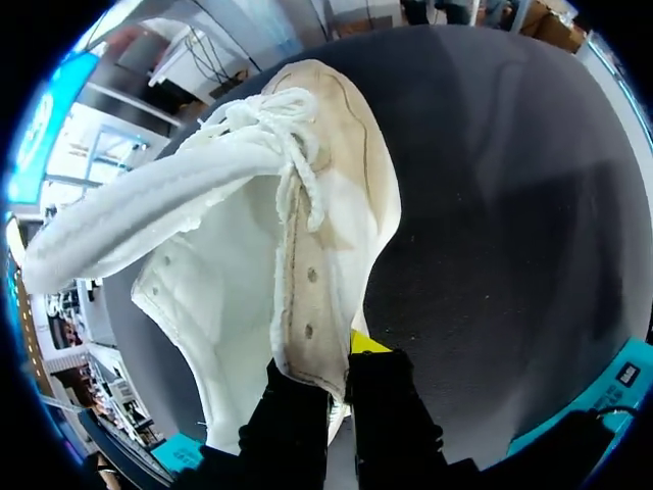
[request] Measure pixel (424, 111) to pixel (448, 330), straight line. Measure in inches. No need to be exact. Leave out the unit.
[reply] 9
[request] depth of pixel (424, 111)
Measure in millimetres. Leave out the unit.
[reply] 178
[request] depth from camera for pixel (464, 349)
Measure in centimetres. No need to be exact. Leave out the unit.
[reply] 17
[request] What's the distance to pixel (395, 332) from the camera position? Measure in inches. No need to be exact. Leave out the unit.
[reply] 7
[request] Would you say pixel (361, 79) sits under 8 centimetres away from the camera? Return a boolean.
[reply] False
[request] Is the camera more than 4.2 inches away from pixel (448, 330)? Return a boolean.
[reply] True
